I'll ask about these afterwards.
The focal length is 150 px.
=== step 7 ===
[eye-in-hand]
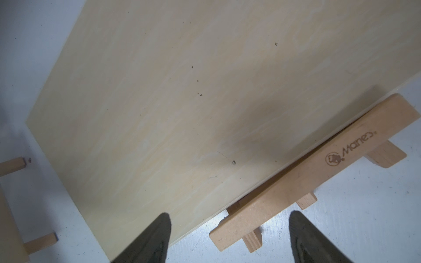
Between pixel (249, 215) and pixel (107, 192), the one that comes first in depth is pixel (249, 215).
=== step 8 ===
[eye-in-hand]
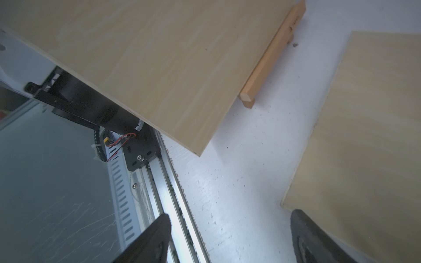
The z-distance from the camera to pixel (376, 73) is 238 millimetres.
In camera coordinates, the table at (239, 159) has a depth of 249 millimetres.
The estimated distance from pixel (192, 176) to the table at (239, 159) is 87 millimetres.
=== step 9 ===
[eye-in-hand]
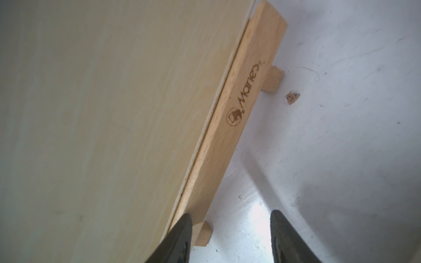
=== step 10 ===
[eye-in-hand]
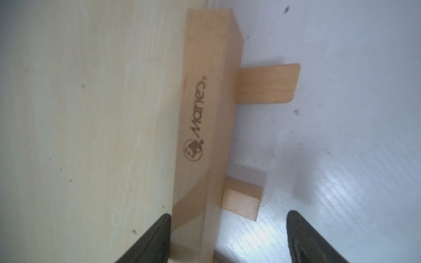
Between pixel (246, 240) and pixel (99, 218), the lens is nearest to pixel (246, 240).
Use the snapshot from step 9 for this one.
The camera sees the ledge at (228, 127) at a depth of 89 millimetres.
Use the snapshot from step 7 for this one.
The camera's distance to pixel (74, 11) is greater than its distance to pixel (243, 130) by 86 millimetres.
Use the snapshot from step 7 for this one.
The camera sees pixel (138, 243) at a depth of 67 millimetres.
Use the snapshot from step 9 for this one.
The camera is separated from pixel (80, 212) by 81 millimetres.
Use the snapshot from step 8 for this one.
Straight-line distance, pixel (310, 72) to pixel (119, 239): 443 millimetres.
